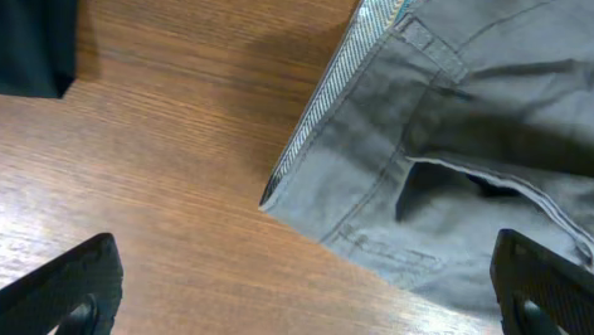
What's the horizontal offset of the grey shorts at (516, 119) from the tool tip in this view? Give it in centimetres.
10.8 centimetres right, roughly.
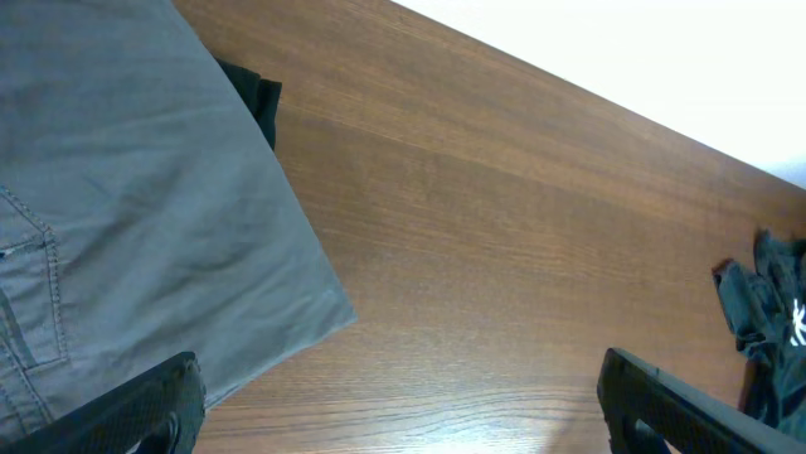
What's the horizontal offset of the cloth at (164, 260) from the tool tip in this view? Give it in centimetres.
13.3 centimetres left, roughly.
